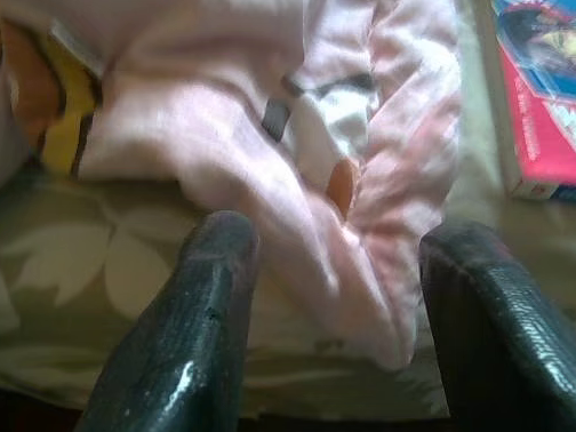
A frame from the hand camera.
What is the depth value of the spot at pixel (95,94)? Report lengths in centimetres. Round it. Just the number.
16

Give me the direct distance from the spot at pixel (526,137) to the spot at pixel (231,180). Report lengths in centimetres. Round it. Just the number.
14

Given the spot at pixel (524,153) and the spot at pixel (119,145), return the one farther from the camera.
spot at pixel (524,153)

